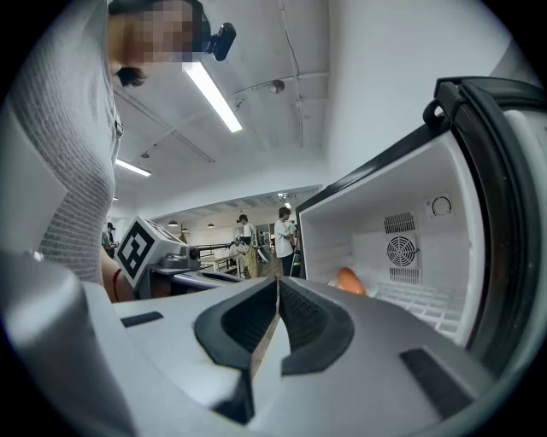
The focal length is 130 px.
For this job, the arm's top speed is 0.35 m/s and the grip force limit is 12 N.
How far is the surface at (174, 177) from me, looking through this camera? 10.5 ft
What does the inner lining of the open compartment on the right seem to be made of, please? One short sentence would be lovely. It seems to be made of white plastic.
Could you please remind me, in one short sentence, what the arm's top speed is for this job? The arm's top speed is 0.35 m/s.
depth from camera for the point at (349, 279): 0.9 ft
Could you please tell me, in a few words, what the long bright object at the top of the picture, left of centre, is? A ceiling light
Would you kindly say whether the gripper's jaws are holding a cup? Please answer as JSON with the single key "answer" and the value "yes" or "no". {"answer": "no"}
